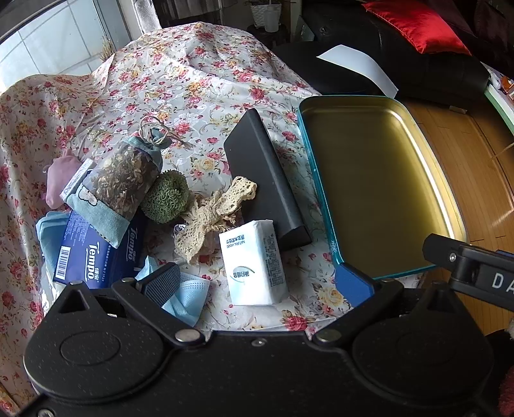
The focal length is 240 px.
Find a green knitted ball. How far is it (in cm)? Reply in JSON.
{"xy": [165, 200], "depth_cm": 22.6}
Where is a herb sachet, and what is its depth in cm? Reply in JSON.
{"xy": [125, 180], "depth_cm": 19.7}
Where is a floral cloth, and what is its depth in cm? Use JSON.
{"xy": [193, 80], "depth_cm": 39.8}
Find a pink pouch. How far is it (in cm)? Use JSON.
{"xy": [58, 183], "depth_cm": 26.7}
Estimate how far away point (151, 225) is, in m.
0.269
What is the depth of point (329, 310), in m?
0.224
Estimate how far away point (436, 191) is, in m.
0.284
